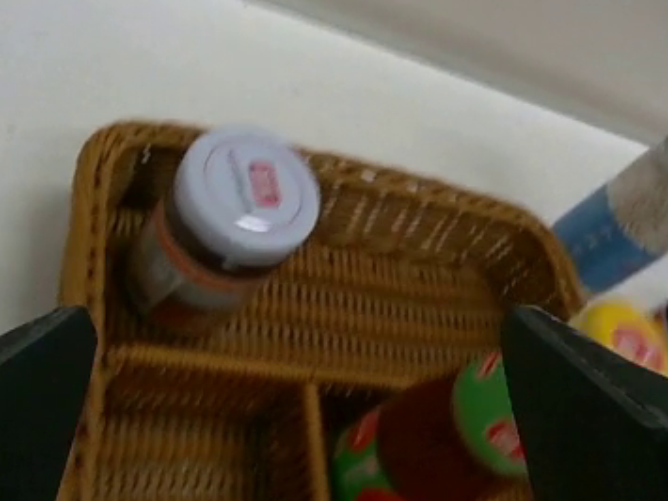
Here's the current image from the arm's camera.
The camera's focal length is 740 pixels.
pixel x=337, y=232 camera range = 43cm
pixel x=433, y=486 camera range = 27cm
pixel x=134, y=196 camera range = 37cm
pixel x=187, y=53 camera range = 48cm
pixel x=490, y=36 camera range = 63cm
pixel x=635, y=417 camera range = 9cm
